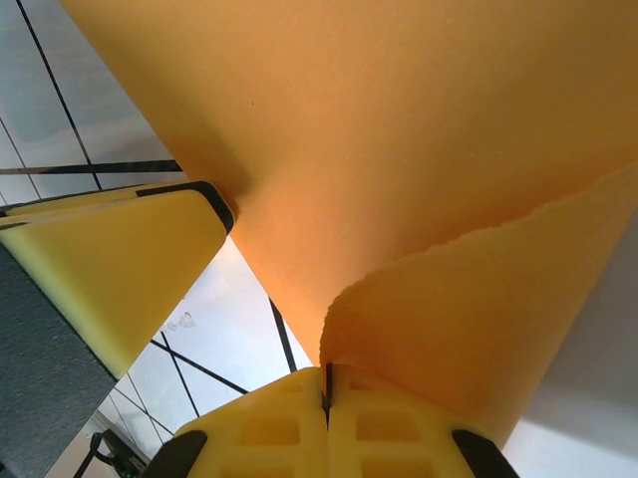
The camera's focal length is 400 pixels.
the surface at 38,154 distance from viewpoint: 8.2 in
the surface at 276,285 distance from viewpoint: 4.7 in
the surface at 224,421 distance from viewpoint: 2.6 in
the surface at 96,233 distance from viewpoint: 3.0 in
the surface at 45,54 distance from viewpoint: 5.9 in
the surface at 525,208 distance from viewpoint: 2.5 in
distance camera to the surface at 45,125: 7.2 in
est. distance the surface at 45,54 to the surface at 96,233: 4.7 in
